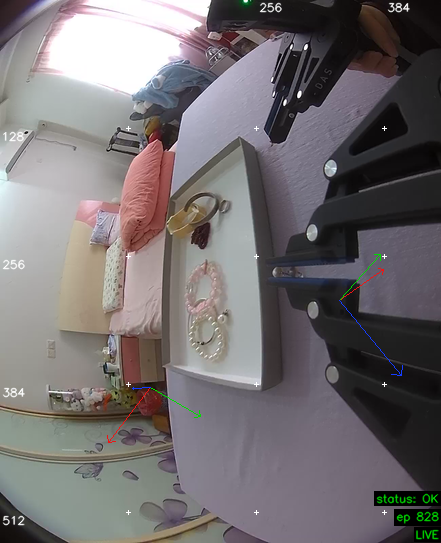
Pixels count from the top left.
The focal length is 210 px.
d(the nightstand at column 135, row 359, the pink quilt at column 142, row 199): 136 centimeters
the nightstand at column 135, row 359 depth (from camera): 165 centimeters
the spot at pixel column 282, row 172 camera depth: 24 centimeters
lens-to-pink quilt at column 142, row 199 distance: 113 centimeters
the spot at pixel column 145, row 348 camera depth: 174 centimeters
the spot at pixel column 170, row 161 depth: 130 centimeters
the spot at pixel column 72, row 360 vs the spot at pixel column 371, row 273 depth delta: 136 centimeters
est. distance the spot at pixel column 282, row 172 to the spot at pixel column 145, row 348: 189 centimeters
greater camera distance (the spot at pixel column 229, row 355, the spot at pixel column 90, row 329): the spot at pixel column 90, row 329
